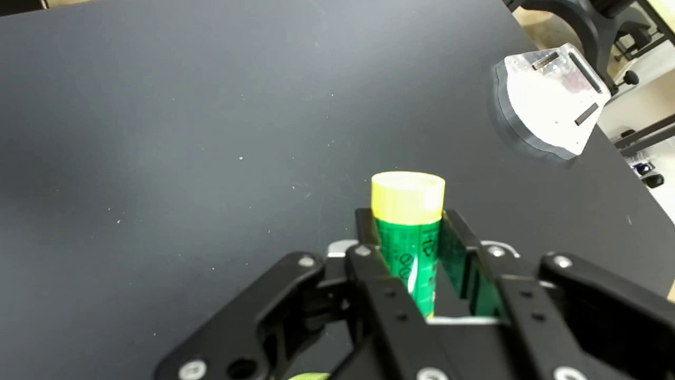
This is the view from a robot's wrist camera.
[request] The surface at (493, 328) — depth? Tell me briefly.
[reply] I'd say 94mm.
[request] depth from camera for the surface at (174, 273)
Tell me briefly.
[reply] 317mm or so.
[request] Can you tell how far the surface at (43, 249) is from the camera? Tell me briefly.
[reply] Somewhere near 286mm.
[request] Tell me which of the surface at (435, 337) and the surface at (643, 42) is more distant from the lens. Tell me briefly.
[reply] That's the surface at (643, 42).
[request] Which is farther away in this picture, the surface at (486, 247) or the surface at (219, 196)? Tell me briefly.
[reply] The surface at (219, 196) is deeper.
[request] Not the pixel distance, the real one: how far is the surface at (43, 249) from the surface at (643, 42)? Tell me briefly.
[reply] I get 3109mm.
